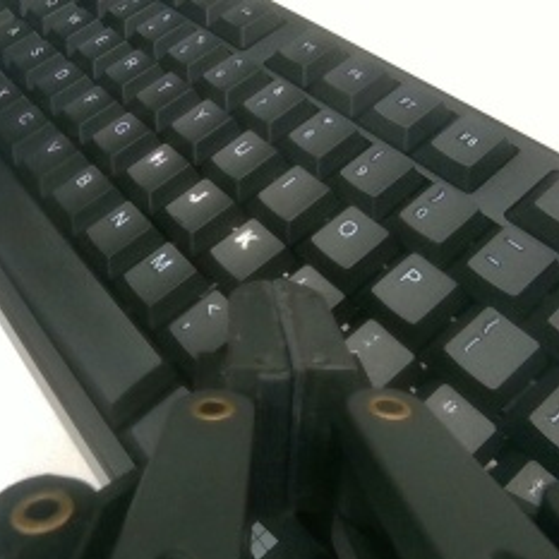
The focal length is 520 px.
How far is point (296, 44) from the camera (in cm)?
15.6
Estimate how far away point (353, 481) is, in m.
0.069
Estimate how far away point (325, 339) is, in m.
0.080
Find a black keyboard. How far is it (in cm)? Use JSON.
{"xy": [166, 149], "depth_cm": 14.3}
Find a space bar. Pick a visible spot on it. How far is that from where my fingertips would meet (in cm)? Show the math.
Where the fingertips would meet: at (265, 318), depth: about 11.2 cm
Space bar: at (121, 370), depth: about 11.3 cm
Ahead = object depth - fingertip depth = 11.3 - 11.2 = 0.1 cm
Right of the fingertips: about -3.1 cm
Down from the fingertips: about 1.1 cm
Distance = sqrt(ahead^2 + right^2 + down^2) = sqrt(0.1^2 + (-3.1)^2 + 1.1^2) = 3.3 cm
